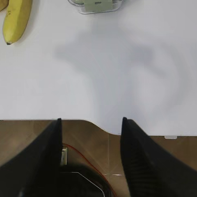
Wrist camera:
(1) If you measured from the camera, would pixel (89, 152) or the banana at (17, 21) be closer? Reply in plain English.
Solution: The banana at (17, 21) is nearer.
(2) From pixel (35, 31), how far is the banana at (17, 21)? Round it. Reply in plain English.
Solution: roughly 4 cm
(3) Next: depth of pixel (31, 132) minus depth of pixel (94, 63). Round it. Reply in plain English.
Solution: Estimated 81 cm.
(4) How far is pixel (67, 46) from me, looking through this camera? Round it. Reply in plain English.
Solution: Around 36 cm.
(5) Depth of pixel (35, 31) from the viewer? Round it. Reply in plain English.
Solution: Its depth is about 37 cm.
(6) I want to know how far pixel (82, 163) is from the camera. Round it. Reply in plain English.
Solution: Maybe 112 cm.
